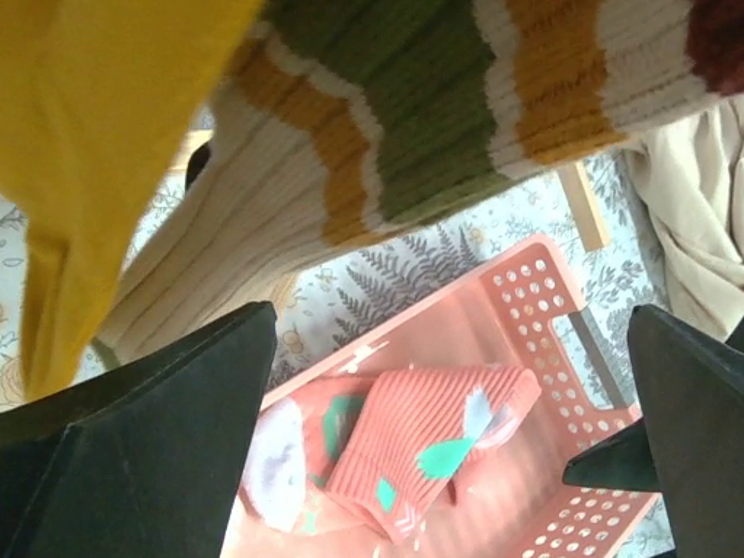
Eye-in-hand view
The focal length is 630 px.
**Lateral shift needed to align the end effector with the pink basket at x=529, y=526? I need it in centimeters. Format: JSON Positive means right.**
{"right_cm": 5.3}

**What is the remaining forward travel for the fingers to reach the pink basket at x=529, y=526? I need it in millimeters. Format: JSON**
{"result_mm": 52}

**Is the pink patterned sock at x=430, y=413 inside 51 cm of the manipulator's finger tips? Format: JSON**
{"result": true}

